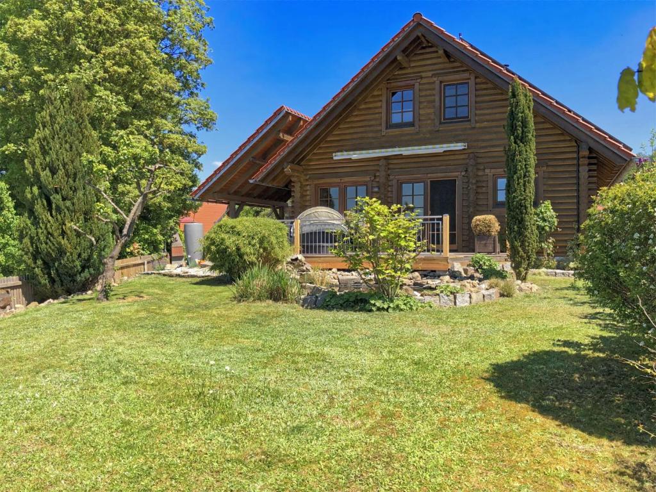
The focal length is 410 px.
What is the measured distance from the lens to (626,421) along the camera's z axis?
3.48 metres

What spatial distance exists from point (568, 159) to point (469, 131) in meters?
3.20

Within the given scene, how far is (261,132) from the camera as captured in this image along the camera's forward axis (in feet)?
53.7

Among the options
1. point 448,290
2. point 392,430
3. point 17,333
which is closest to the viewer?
point 392,430

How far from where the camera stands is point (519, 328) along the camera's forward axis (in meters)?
6.42

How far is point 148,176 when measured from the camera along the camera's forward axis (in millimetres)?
11992

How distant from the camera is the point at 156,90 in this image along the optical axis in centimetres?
1933

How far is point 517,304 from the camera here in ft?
27.0

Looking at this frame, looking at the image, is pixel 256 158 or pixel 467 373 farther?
pixel 256 158

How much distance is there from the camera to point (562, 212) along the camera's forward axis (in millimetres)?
13055

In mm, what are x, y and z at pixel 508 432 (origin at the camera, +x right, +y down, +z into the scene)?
(1465, 1511, 3342)

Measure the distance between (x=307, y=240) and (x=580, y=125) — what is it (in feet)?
28.0

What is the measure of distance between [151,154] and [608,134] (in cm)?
1268

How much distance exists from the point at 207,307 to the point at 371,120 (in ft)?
32.4

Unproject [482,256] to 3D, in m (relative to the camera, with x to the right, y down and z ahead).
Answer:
(4.22, 0.29, 11.27)

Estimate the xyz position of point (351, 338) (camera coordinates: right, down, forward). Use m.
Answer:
(0.35, 1.38, 6.14)

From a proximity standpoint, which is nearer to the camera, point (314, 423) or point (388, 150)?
point (314, 423)

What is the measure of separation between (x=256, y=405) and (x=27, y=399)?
241cm

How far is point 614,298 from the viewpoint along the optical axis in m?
4.20

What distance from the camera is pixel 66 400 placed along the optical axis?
4.16 m

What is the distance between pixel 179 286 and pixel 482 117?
11.4 meters

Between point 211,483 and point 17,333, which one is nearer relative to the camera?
point 211,483

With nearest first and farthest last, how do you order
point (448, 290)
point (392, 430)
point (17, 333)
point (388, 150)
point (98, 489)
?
1. point (98, 489)
2. point (392, 430)
3. point (17, 333)
4. point (448, 290)
5. point (388, 150)
